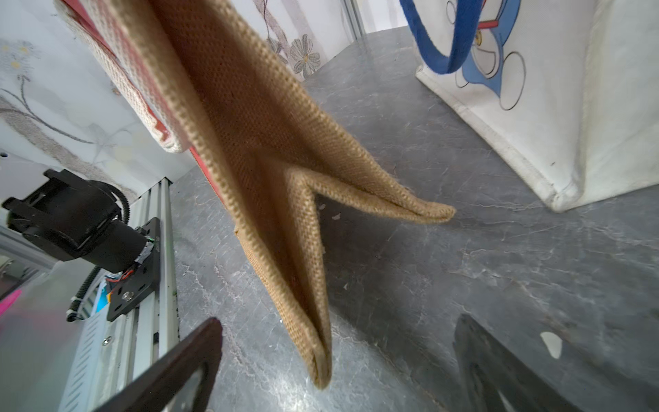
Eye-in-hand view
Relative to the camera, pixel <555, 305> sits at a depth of 14 centimeters.
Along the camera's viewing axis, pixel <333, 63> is 69 centimeters out.
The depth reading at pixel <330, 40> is 75 centimeters.
